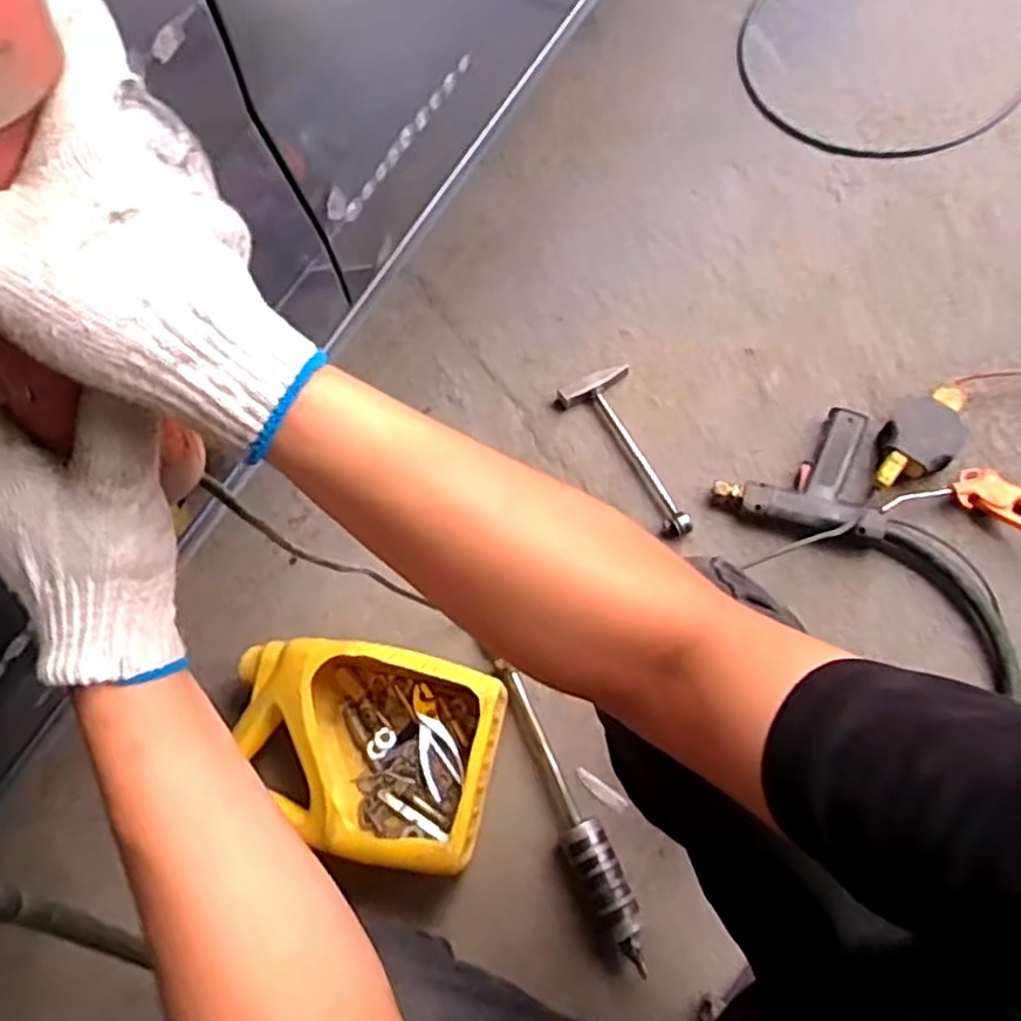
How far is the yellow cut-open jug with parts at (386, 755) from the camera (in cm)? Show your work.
Endpoints: (234, 734), (501, 734)
Actual size: about 28.7 cm
Size in pixels = 501 - 234 = 267 px
Focal length: about 780 px
Depth = focal length * actual size / size in pixels = 780 * 28.7 / 267 = 83.8 cm
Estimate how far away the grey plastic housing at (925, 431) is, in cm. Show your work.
Endpoints: (961, 387), (873, 489)
Actual size: about 16.4 cm
Size in pixels = sqrt((961 - 873)^2 + (489 - 387)^2) = 135 px
Depth = focal length * actual size / size in pixels = 780 * 16.4 / 135 = 94.8 cm
